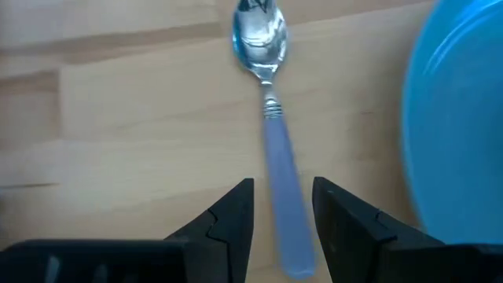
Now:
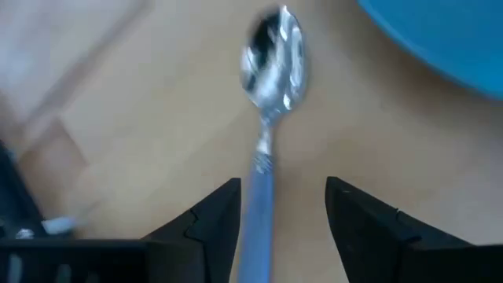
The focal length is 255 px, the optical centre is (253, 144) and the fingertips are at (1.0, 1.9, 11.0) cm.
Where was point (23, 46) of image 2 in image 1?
out of view
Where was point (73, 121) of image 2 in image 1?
[71, 83]
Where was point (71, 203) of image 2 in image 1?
[10, 165]
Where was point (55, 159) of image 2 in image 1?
[23, 109]
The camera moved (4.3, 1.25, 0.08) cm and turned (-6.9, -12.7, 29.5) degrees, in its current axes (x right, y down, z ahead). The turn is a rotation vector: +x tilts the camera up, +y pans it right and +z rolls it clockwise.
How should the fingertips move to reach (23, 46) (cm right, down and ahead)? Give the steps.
Match in image 1: out of view, so can't triangulate
Depth by eye ≈ 20.5 cm
Right of the camera ≈ -18.7 cm
Down from the camera ≈ -7.9 cm
From the fingertips = (right, down, depth) - fingertips = (-18.7, -7.9, 20.5) - (1.0, 1.9, 11.0) = (-19.7, -9.8, 9.5) cm
Between the fingers? no
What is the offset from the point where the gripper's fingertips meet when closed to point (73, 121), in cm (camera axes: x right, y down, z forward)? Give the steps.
Match in image 1: (71, 83)
Lens distortion: small
Corrected for the turn = (71, 83) rotated by (6.9, 12.7, -29.5) degrees = (130, 135)
Shift in x = 130 - 73 = 57 px
Pixels from centre = 130 - 253 = -123 px
Depth = (focal length × move right - pixels from centre × move ahead) / shift = (255 × 4.3 - (-123) × 0.08) / 57 = (1096.5 - (-9.84)) / 57 = 1106.34 / 57 = 19.4 cm
Right of the camera ≈ -13.9 cm
Down from the camera ≈ -1.8 cm
From the fingertips = (right, down, depth) - fingertips = (-13.9, -1.8, 19.4) - (1.0, 1.9, 11.0) = (-14.9, -3.7, 8.4) cm
Between the fingers? no
